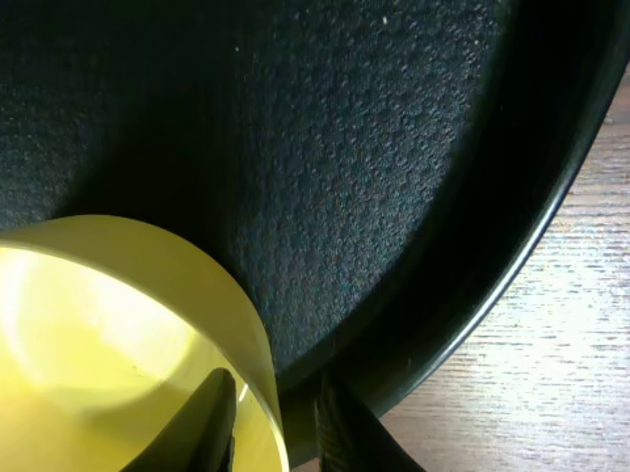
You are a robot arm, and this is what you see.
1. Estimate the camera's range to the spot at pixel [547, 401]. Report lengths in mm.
Its depth is about 156 mm.
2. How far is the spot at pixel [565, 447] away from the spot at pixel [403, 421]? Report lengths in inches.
Estimated: 2.3 in.
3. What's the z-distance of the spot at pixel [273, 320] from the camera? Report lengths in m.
It's roughly 0.141 m from the lens.
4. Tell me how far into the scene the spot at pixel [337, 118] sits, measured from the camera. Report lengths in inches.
Roughly 4.5 in from the viewpoint.
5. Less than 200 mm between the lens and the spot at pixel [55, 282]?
Yes
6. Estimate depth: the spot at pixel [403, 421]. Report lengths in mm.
It's roughly 163 mm from the lens.
